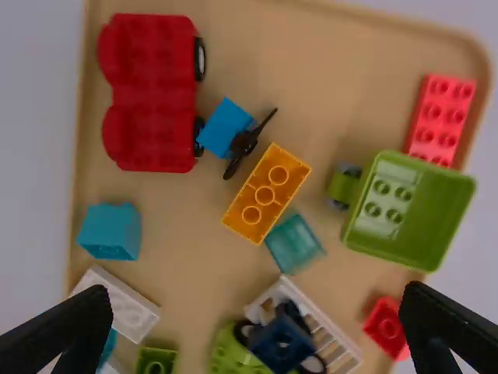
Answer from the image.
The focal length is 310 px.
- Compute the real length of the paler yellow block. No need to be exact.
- The actual length of the paler yellow block is close to 64 mm.
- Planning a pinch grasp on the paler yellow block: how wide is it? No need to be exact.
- To fit around the paler yellow block, the fingers should spread 31 mm.
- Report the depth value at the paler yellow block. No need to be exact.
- The distance from the camera to the paler yellow block is 200 mm.
